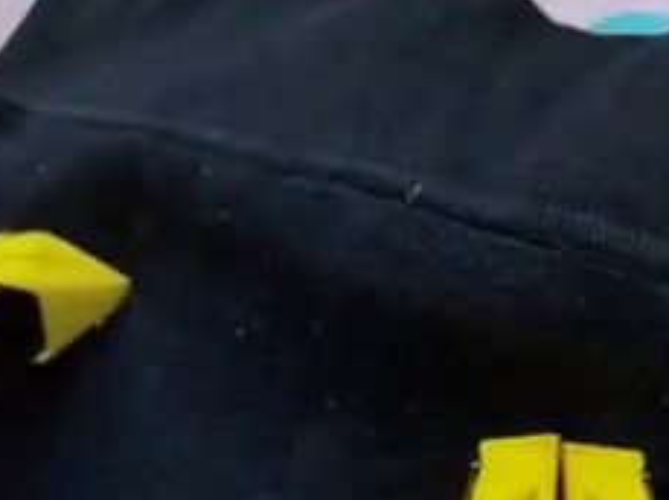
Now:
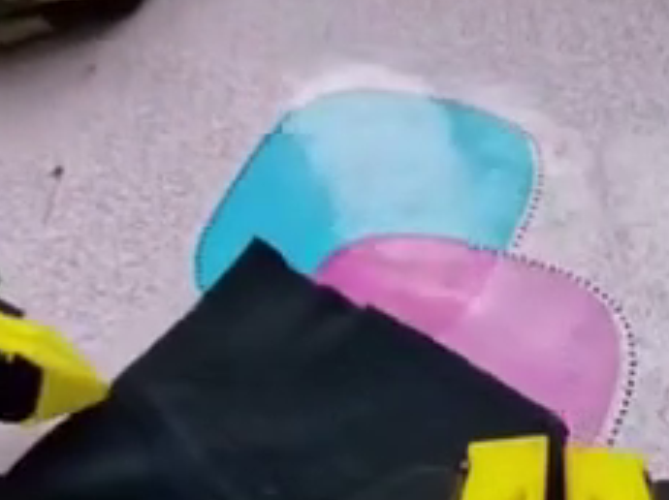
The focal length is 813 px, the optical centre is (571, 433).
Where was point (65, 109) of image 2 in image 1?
out of view
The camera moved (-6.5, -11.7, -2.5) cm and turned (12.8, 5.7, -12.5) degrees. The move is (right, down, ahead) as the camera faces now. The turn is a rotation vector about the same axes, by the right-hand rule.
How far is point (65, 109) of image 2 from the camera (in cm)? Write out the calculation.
Same point in image 1: out of view, so can't triangulate
Depth ~ 40.6 cm
